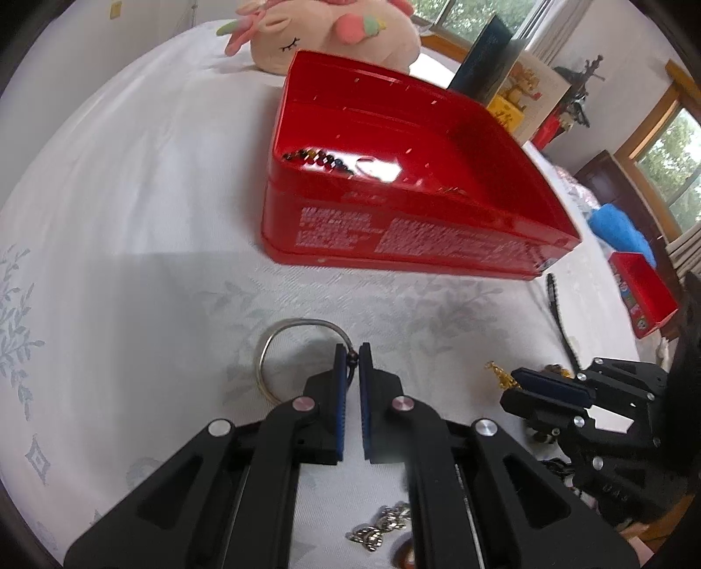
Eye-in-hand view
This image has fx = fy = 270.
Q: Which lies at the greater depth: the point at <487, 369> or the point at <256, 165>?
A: the point at <256, 165>
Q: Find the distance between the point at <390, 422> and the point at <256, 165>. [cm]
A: roughly 19.4 centimetres
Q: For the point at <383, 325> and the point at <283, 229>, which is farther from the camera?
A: the point at <383, 325>
